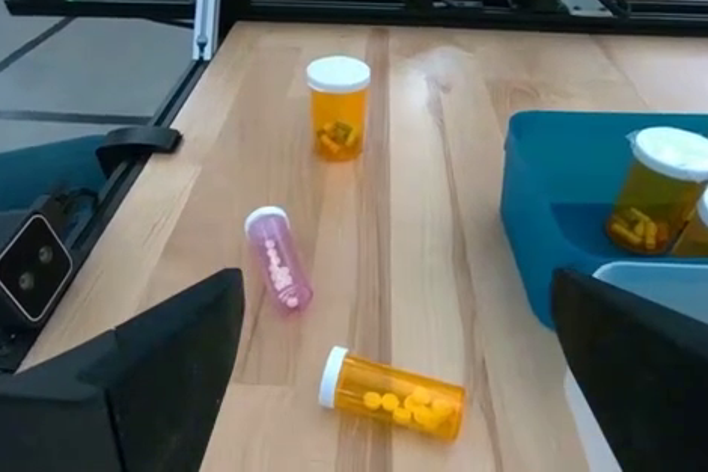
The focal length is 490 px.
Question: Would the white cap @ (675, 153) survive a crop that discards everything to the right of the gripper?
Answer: no

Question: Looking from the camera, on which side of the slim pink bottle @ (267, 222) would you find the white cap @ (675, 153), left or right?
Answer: right

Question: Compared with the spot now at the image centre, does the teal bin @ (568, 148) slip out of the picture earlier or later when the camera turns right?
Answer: later

